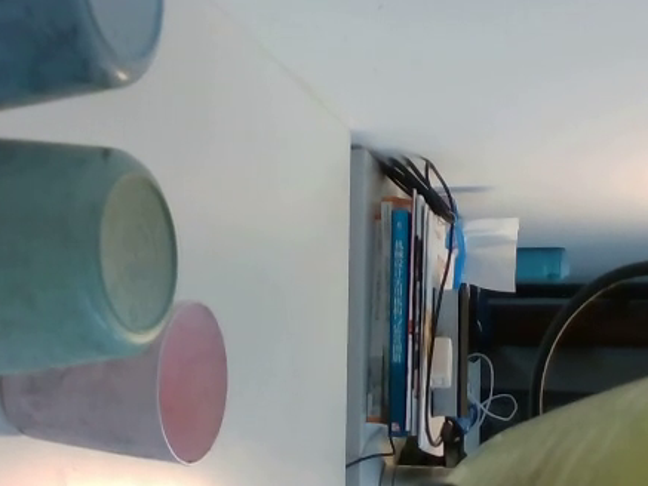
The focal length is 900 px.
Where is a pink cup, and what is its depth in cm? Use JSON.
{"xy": [153, 405], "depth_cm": 32.8}
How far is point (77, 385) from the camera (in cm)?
33.6
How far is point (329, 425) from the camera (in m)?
0.782
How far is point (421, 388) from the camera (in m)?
0.870
